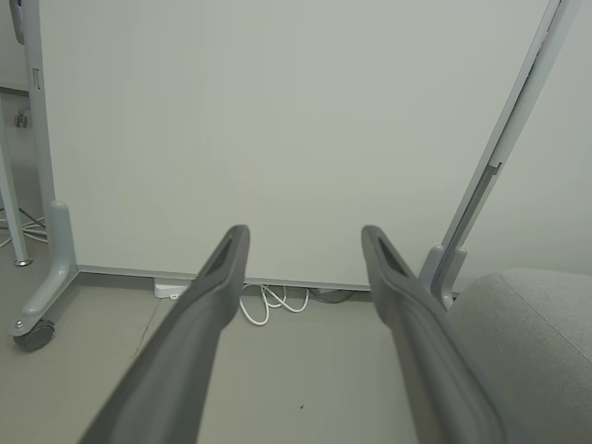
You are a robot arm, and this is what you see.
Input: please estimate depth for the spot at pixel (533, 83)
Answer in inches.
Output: 25.5 in
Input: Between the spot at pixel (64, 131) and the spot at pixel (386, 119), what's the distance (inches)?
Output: 26.3 in
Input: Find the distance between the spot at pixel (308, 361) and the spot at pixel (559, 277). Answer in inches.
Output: 22.2 in
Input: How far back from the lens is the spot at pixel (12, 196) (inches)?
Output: 30.1 in
